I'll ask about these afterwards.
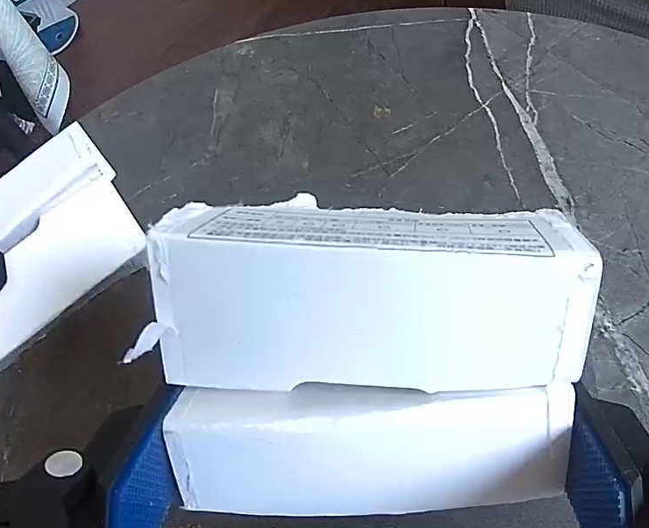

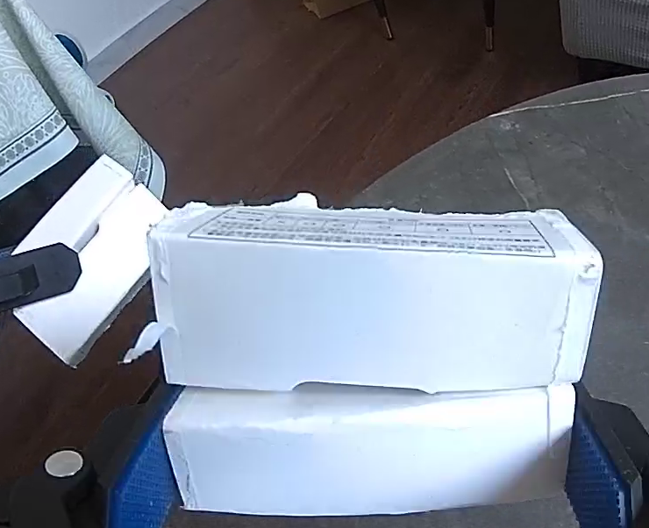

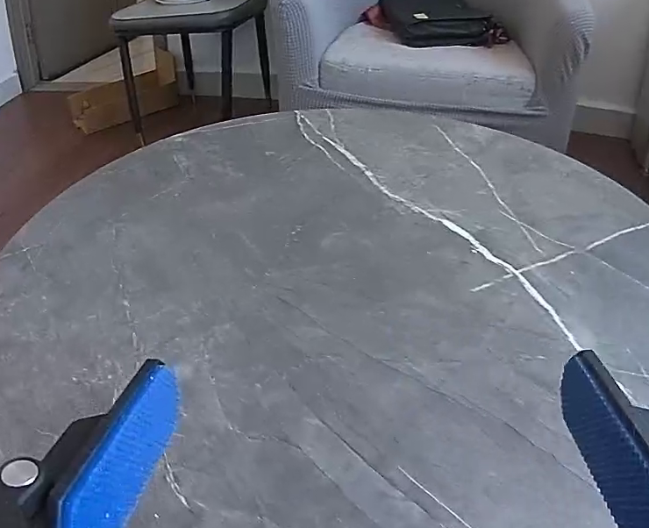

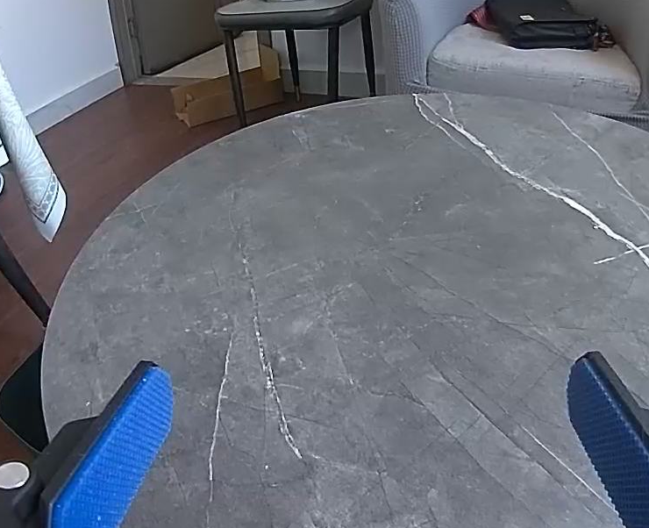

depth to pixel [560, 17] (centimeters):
114.8
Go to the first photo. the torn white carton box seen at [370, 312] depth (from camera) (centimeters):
8.4
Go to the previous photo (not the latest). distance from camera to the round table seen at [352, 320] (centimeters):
28.6
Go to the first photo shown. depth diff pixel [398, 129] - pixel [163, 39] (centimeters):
-113.3
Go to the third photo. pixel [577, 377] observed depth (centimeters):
10.1
